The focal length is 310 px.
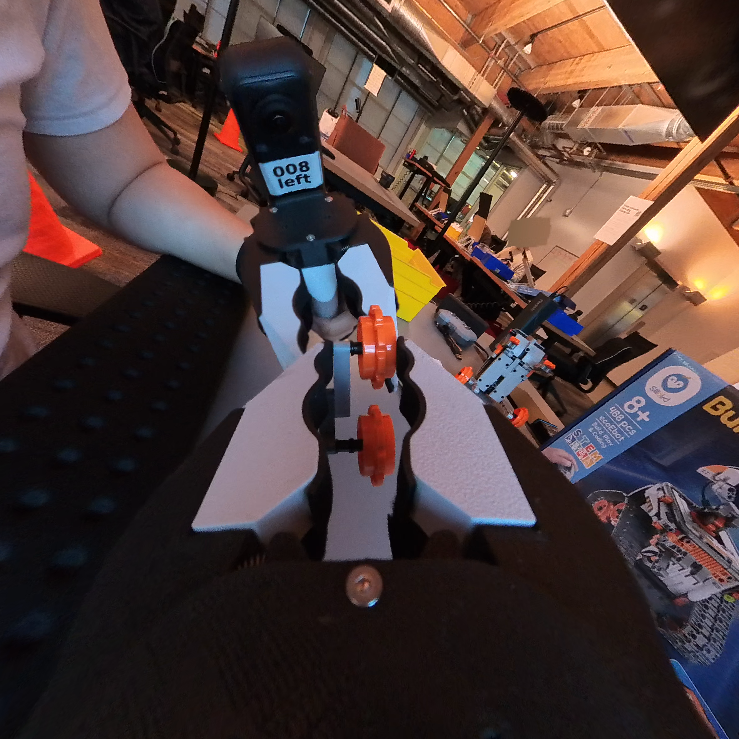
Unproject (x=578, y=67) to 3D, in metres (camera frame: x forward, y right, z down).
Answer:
(4.214, 2.843, -4.109)

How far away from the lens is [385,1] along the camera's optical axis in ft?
14.801

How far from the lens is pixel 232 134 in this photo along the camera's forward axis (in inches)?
154.78

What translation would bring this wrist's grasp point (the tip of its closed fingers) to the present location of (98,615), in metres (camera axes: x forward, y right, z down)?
(-0.103, -0.042, 0.053)

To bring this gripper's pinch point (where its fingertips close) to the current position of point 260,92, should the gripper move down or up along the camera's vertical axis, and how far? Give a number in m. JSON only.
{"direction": "up", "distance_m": 0.122}

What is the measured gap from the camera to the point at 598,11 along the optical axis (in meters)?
3.486

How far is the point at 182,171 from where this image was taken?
2.365m

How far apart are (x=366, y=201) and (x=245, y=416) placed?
178.6cm

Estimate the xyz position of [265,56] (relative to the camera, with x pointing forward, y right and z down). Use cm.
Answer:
(14.6, -4.9, -14.8)

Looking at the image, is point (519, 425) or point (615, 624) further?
point (519, 425)

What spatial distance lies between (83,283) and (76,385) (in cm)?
29.1

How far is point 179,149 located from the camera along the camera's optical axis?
9.625ft

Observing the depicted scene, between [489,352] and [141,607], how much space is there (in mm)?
821

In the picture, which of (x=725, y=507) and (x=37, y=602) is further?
(x=725, y=507)

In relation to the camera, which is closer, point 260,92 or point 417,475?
point 417,475

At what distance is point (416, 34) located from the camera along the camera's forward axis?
4748 millimetres

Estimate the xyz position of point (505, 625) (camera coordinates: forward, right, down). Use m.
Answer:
(0.046, 0.020, 0.038)

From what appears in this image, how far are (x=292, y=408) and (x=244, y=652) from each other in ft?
0.189

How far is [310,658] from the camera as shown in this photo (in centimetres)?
4.3

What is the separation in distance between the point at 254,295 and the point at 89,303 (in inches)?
12.26

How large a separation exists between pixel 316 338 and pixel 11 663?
0.325m

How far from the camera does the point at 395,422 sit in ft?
1.168

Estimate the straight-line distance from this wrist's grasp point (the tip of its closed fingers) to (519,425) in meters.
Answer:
0.431

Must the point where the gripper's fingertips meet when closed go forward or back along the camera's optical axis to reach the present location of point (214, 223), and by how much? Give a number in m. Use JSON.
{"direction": "forward", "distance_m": 0.156}

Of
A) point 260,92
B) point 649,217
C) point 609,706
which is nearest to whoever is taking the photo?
point 609,706

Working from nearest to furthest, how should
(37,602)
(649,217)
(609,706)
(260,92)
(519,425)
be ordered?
(609,706) → (37,602) → (260,92) → (519,425) → (649,217)

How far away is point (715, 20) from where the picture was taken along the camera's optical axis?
2064 mm
